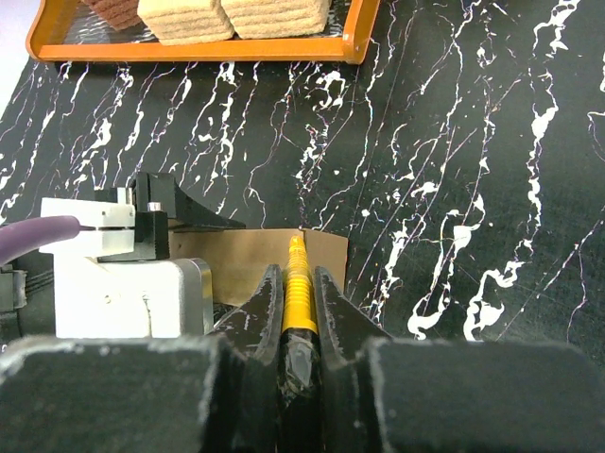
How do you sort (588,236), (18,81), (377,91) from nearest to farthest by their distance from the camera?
(588,236) → (377,91) → (18,81)

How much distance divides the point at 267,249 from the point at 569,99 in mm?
262

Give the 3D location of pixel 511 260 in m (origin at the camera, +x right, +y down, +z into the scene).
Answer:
(0.153, 0.022, 0.273)

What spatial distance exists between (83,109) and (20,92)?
0.16 m

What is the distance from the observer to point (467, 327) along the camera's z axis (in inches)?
10.74

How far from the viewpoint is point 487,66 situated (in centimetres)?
31.5

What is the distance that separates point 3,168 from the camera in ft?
1.75

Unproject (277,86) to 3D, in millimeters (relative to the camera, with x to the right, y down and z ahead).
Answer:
(-30, -153, 390)

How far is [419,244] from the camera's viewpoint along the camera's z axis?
0.30 m

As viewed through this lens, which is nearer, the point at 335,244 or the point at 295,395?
the point at 295,395

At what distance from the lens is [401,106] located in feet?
1.10

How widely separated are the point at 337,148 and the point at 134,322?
0.27 metres

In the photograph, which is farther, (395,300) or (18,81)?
(18,81)

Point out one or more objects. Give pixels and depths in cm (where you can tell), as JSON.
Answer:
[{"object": "yellow cutter", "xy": [298, 283], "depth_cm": 12.8}, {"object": "cable", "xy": [38, 231]}]

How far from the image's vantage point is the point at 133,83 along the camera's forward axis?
1.557 feet

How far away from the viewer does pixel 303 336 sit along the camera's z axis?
0.10 metres

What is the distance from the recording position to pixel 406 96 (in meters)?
0.34

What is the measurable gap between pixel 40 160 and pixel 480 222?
0.56m
